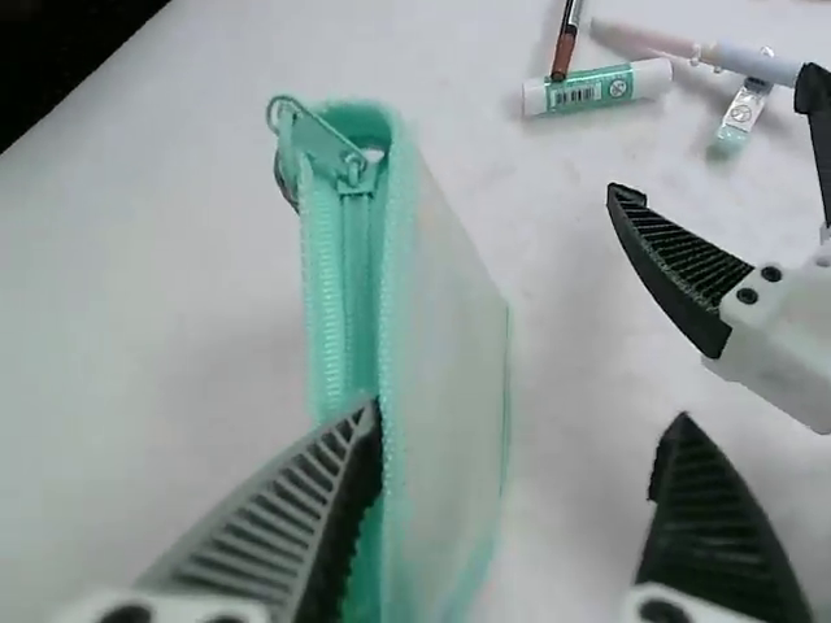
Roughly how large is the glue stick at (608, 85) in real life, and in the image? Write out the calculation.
Real size ≈ 8.7 cm
Opposite edges: (522, 99), (671, 76)
Size in pixels = √((671 - 522)² + (99 - 76)²) = 151 px
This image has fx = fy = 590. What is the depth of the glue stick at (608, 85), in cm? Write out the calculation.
Depth = focal length × real size / size in pixels = 590 × 8.7 / 151 = 34.0 cm
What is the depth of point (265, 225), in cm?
39.4
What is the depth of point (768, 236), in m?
0.322
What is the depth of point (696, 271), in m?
0.205
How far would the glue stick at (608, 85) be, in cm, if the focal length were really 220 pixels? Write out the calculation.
Depth = focal length × real size / size in pixels = 220 × 8.7 / 151 = 12.7 cm
